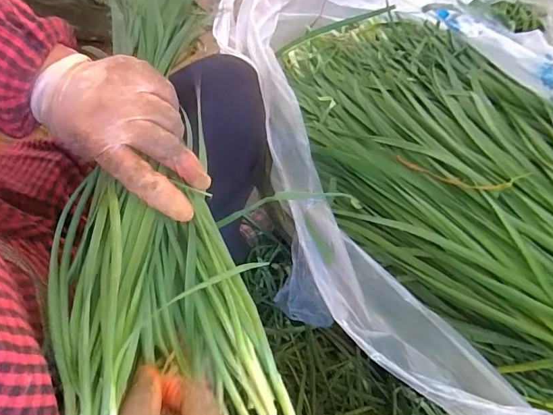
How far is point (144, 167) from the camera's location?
0.277m

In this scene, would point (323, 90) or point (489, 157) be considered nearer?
point (489, 157)

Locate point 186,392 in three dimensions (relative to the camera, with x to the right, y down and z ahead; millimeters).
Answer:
(-57, 115, 249)

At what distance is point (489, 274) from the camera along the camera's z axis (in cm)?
41.5

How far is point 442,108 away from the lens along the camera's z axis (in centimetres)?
52.4

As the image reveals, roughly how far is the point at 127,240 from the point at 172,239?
0.033 metres

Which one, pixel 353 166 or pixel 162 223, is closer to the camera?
pixel 162 223

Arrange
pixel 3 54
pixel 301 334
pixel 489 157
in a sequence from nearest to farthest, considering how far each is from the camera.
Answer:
pixel 3 54 < pixel 489 157 < pixel 301 334

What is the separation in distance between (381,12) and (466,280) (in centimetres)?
40.2

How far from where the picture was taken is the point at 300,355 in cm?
68.4

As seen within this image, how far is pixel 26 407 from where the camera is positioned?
0.201 m

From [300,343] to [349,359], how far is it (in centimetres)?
8.3

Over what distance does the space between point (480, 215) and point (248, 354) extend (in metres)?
0.285

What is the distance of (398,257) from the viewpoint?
47.4cm

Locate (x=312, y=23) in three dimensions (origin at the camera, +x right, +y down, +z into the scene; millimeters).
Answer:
(49, -272, 622)

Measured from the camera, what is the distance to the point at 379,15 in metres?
0.627

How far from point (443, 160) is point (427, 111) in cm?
8.4

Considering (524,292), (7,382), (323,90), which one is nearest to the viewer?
(7,382)

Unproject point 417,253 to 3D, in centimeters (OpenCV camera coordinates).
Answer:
(14.7, 4.9, 46.0)

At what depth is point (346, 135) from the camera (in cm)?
52.5

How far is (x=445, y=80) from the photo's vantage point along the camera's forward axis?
556 mm

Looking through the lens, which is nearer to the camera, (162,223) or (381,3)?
(162,223)

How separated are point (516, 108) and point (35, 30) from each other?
0.509 metres
